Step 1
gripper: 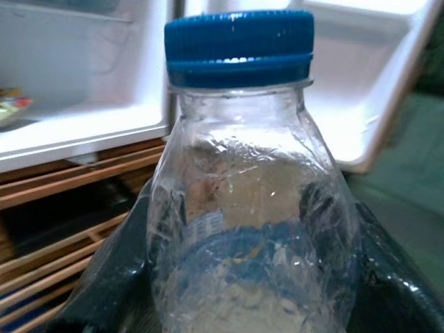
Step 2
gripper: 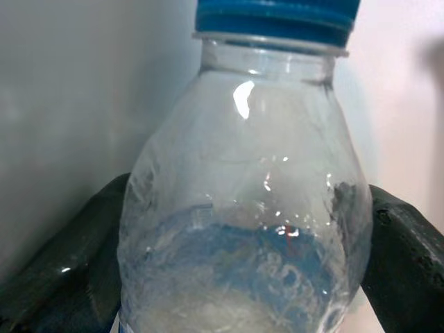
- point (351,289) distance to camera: 2.7 in
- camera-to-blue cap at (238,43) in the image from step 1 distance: 2.3 in
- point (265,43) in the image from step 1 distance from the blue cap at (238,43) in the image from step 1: 0.2 in
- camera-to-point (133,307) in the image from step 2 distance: 2.7 in
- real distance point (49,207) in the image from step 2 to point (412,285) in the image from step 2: 3.5 in
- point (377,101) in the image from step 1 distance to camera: 18.2 in
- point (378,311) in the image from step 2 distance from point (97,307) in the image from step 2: 2.8 in
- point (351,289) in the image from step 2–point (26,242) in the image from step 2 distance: 3.2 in
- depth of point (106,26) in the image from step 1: 23.2 in
